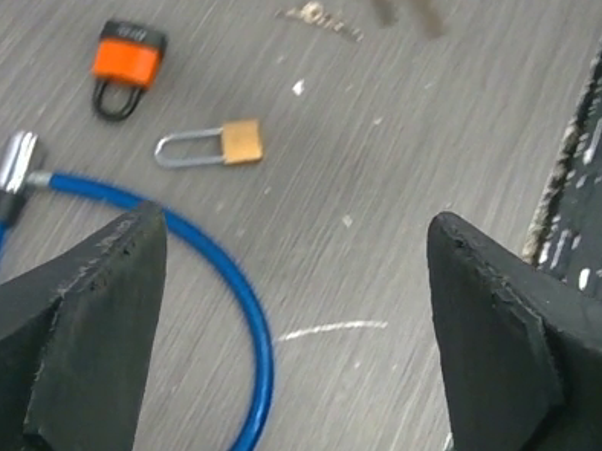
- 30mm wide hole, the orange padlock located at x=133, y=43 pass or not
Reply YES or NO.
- NO
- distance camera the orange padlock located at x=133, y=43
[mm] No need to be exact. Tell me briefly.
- Depth: 469mm.
